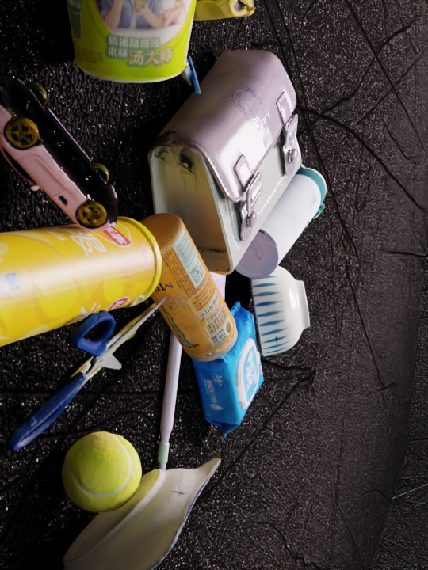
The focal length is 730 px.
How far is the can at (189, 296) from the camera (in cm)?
66.8
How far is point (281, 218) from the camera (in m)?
0.896
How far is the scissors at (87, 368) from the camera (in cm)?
55.0
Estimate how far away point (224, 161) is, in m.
0.662
